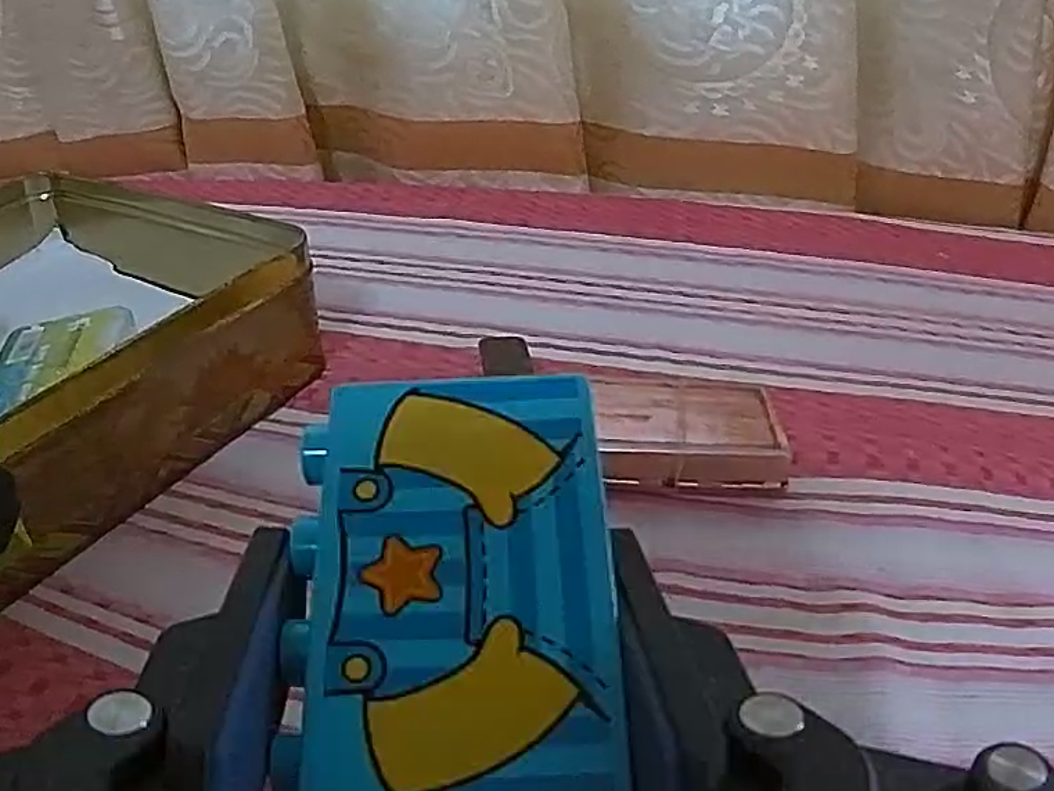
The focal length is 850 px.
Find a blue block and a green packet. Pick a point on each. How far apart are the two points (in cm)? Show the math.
Blue block: at (463, 625), depth ≈ 9.7 cm
Green packet: at (39, 356), depth ≈ 26.7 cm
Offset across the image ≈ 14.1 cm
Depth offset = 26.7 - 9.7 = 17.0 cm
Distance = √(offset across the image² + depth offset²) = √(14.1² + 17.0²) = 22.1 cm
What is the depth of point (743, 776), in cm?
7.1
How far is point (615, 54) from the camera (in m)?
0.428
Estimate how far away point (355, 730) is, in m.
0.090
